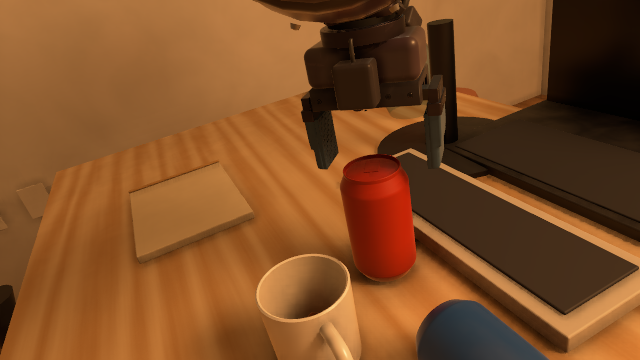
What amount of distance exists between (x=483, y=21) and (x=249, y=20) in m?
1.328

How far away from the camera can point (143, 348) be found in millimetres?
413

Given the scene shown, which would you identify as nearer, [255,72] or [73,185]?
[73,185]

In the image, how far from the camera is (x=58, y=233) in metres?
0.664

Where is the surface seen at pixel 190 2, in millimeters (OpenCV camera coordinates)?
(-517, -709, 1682)

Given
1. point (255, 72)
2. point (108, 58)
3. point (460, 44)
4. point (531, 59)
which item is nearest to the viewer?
point (108, 58)

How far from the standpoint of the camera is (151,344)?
1.365ft

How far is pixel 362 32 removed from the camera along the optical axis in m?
0.317

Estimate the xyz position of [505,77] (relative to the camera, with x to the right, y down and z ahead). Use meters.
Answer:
(1.120, -0.619, 2.544)

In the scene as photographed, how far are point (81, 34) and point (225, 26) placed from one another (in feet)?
1.773

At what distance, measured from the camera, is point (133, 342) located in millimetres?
423

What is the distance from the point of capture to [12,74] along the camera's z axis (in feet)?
4.992

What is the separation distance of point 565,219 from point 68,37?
1.716 meters

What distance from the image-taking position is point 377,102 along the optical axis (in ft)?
1.095

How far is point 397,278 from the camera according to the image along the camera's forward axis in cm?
42.7

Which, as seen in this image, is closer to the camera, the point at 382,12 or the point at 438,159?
the point at 382,12

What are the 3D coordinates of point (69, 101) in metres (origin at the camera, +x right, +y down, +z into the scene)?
(-0.967, -0.303, 1.627)

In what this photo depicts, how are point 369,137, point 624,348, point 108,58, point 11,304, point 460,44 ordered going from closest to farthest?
point 624,348 → point 369,137 → point 11,304 → point 108,58 → point 460,44

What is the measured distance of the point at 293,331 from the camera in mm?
303

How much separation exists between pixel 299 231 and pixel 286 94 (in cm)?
153.0

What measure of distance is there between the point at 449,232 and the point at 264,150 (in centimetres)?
44.7

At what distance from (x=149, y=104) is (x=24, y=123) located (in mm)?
449
